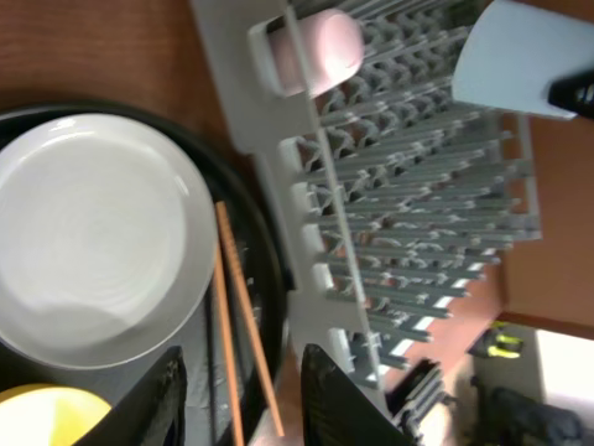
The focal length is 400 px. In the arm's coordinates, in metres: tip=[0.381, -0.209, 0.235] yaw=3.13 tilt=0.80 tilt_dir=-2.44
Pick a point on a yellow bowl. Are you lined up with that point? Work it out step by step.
Yellow bowl: at (38, 414)
Where the gripper would land, going straight down: (36, 279)
Gap right in the picture ≈ 0.003 m
Gap up in the picture ≈ -0.096 m
Picture right, in the arm's axes = (cos(yaw), sin(yaw)) = (cos(3.13), sin(3.13)) = (-1.000, 0.012)
Picture up, in the arm's axes = (-sin(yaw), cos(yaw)) = (-0.012, -1.000)
Move = gap right × picture right + gap up × picture up = 0.003 × (-1.000, 0.012) + (-0.096) × (-0.012, -1.000) = (-0.002, 0.096) m
Target = tip + move = (0.381, -0.209) + (-0.002, 0.096) = (0.379, -0.113) m
Length of the move = √((-0.002)² + 0.096²) = 0.096 m
Lined up (within 0.02 m)? 0.096 ≥ 0.02, so no
